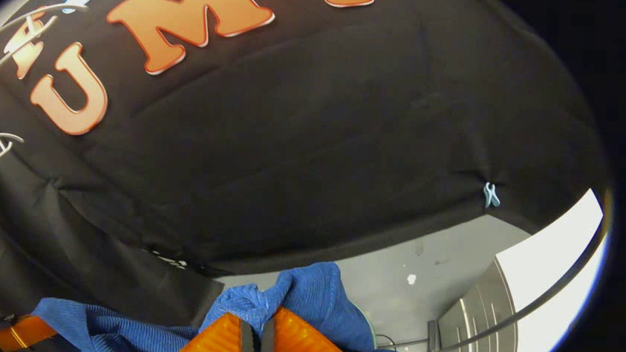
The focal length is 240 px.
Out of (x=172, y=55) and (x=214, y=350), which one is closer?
(x=214, y=350)

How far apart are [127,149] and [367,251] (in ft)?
3.299

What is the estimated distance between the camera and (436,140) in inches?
29.15

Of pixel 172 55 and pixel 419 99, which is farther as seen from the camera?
pixel 419 99

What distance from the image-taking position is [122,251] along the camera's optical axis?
28.83 inches

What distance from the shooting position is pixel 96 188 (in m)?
0.606

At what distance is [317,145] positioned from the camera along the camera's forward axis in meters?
0.695

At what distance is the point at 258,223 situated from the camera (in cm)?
82.6

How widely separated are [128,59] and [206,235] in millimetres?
774

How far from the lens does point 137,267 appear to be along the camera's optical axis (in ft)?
2.464

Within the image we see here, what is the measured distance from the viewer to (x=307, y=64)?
564 mm

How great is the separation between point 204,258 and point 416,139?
1.015 metres

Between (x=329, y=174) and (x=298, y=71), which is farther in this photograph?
(x=329, y=174)

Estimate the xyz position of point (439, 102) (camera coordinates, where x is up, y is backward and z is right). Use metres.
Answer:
(0.278, -0.671, 0.431)

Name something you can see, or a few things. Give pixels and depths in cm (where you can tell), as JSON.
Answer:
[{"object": "blue garment", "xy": [124, 336]}, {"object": "grey floor", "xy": [428, 272], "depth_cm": 78.5}]

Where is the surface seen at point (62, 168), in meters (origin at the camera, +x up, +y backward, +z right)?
(0.076, -0.511, -0.914)

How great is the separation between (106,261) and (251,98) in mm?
961

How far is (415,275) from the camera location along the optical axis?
0.796 metres
